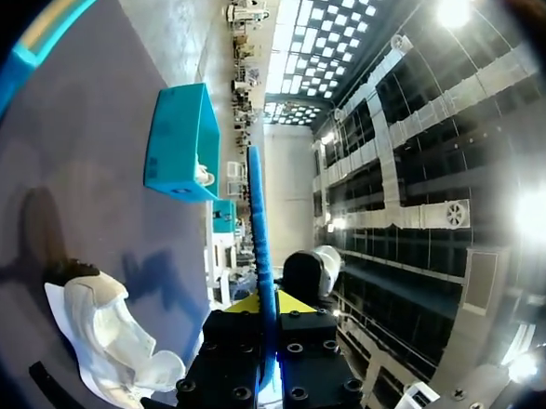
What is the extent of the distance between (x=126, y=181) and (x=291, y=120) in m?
9.041

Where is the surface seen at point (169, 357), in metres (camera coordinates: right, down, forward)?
(-0.139, 0.200, 0.174)

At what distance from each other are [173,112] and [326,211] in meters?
8.232

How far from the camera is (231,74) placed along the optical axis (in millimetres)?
6257

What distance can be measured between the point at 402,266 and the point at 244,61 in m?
8.575

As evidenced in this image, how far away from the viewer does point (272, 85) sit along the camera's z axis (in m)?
7.216

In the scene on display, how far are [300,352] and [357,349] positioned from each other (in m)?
8.104

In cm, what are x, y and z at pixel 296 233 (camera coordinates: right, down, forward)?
(97.3, 122.3, 813.1)

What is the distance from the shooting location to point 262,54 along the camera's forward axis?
5.610 m

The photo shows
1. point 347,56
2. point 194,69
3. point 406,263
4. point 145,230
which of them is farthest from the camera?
point 347,56

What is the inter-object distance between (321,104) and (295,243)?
6.343 metres

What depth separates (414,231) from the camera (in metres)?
4.212

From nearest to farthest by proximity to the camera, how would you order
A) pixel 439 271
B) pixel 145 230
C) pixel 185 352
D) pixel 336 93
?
pixel 145 230 < pixel 185 352 < pixel 439 271 < pixel 336 93

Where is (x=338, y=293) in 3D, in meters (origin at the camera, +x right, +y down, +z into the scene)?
(2.729, 3.682, 7.293)

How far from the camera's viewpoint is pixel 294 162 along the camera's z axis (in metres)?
8.452

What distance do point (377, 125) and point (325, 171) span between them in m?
3.513

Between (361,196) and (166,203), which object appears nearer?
(166,203)

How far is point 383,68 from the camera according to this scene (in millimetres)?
4492

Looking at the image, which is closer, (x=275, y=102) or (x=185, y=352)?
(x=185, y=352)

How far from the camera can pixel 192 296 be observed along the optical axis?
0.734 meters

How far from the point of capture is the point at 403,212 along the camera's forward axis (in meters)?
4.408

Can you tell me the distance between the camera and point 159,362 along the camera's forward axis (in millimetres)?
165

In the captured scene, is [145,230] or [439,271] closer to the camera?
[145,230]
